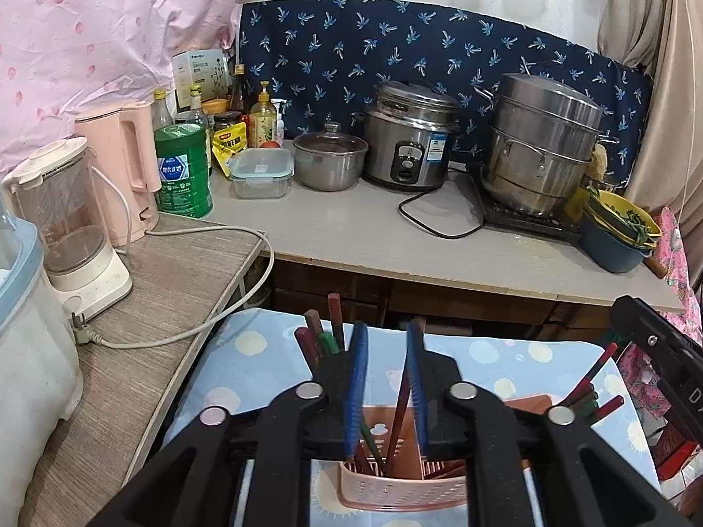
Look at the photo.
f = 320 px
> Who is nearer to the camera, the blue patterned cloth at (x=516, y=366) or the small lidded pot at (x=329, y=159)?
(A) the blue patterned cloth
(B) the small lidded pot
A
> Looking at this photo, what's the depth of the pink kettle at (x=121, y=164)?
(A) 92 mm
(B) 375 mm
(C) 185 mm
B
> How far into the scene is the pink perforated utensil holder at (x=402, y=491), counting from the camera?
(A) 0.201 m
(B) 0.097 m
A
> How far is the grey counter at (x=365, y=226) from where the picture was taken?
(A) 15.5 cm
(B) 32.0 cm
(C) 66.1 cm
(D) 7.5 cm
C
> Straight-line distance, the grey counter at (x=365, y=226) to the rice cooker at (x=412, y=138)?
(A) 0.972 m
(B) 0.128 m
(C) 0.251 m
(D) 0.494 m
C
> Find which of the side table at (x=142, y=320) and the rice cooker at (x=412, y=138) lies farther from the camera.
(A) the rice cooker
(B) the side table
A
